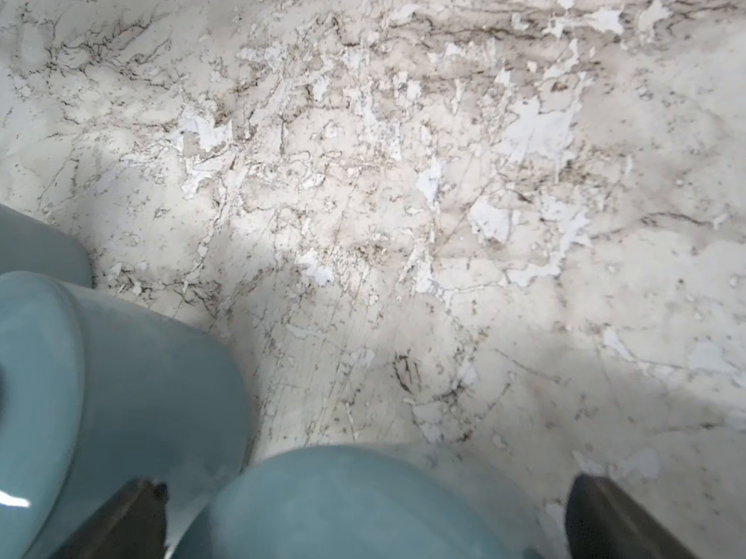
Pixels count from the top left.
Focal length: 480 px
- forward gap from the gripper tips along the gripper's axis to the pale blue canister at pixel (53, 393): 0.02 metres
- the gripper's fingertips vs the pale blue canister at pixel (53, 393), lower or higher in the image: lower
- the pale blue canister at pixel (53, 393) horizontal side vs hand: left
